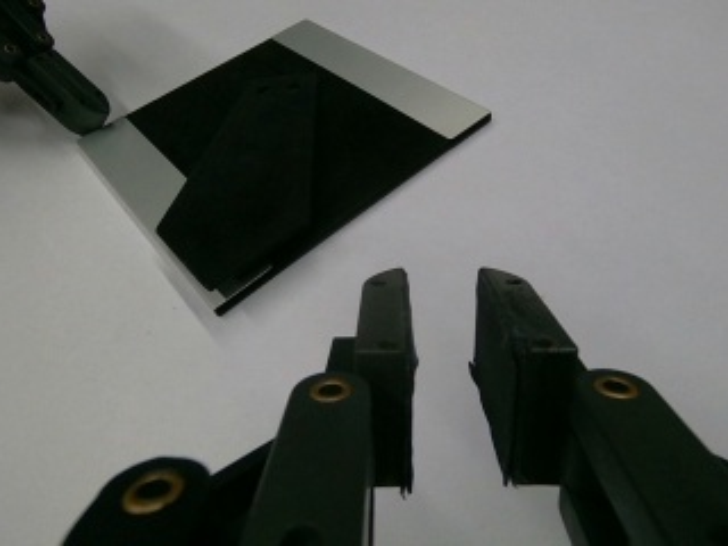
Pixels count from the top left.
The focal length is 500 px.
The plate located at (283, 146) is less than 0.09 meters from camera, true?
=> no
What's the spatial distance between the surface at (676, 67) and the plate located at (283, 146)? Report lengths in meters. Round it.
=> about 0.21 meters
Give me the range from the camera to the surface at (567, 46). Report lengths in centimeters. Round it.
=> about 27 centimeters
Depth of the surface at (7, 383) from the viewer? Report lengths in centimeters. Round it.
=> about 20 centimeters
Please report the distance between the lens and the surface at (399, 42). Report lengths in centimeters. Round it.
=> about 30 centimeters
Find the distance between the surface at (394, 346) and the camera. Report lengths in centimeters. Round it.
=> about 8 centimeters
